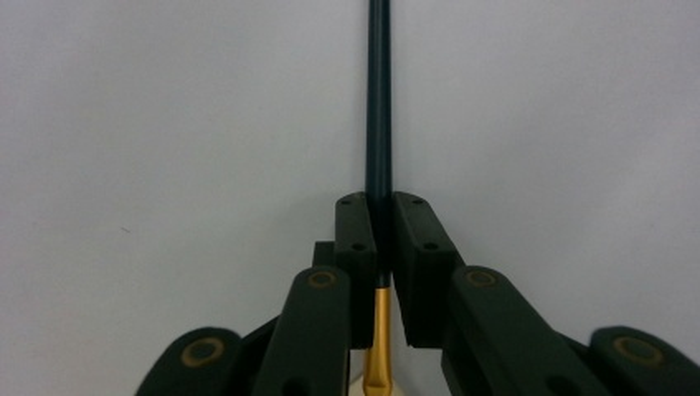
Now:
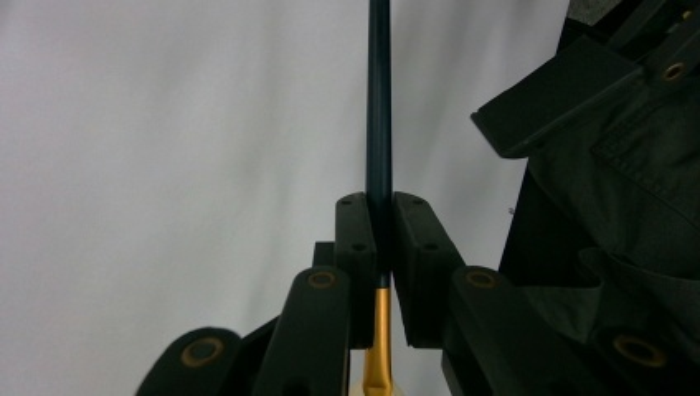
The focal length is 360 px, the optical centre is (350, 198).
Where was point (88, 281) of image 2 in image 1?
[407, 18]
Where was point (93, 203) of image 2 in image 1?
out of view
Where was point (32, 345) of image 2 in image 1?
[312, 81]
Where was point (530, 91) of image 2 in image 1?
moved
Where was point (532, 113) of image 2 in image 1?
moved
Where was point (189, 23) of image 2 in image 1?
out of view
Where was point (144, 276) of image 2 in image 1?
[481, 39]
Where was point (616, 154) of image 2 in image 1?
out of view
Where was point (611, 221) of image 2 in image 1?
out of view
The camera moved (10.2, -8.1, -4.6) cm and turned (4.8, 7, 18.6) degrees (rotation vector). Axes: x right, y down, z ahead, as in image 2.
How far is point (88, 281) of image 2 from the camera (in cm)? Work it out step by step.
In image 1: (407, 18)
Lens distortion: small
With the camera's turn undone = (407, 18) rotated by (-4.8, -7, -18.6) degrees = (309, 53)
Disparity in y = 53 - 281 = -228 px
Pixels from centre = 53 - 198 = -145 px
Depth = (focal length * move down - pixels from centre * move ahead) / disparity = (360 * (-8.1) - (-145) * (-4.6)) / (-228) = (-2916 - 667) / (-228) = -3583 / (-228) = 15.7 cm
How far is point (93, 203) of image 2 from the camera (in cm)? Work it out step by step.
In image 1: out of view, so can't triangulate
Depth by eye: about 15.6 cm
